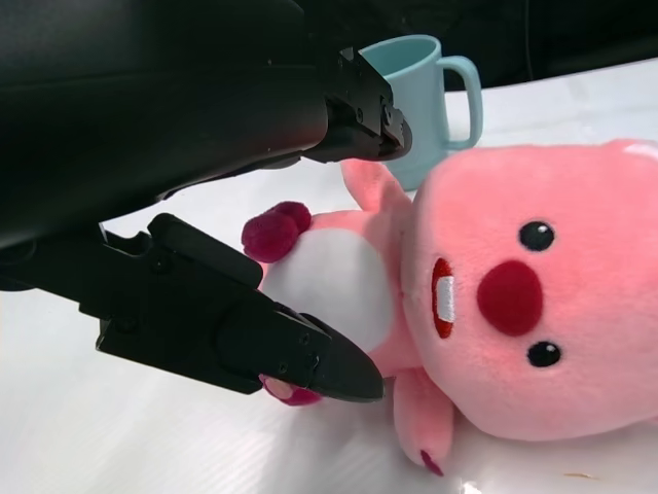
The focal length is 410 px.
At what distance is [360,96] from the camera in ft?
0.379

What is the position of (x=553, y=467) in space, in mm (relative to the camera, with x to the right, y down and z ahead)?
(92, 93, 170)

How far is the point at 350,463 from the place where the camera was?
0.638 ft

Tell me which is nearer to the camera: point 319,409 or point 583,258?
point 583,258

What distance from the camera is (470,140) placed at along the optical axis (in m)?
0.306

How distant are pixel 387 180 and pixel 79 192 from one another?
5.67 inches

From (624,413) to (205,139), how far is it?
142 millimetres

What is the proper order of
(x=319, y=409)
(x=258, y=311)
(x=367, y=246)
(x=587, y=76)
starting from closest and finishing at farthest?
(x=258, y=311), (x=367, y=246), (x=319, y=409), (x=587, y=76)

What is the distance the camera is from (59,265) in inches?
3.02

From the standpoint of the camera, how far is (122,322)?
0.278 ft

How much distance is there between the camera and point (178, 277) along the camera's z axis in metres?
0.091

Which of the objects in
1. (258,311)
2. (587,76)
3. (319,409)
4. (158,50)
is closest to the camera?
(158,50)

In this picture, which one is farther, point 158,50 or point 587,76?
point 587,76

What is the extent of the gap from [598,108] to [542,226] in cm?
30.3

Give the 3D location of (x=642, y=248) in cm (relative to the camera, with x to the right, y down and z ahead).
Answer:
(8.8, 0.0, 11.5)

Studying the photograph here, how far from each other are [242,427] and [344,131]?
0.178m

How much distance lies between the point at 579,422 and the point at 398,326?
65 millimetres

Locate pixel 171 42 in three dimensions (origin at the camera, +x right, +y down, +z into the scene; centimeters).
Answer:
(-2.5, -3.1, 6.2)

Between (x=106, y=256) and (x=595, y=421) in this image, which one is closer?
(x=106, y=256)

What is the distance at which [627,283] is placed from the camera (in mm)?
114

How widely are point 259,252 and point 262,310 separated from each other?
5.4 cm

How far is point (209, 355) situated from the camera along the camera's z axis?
97 millimetres

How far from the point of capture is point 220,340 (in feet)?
0.323
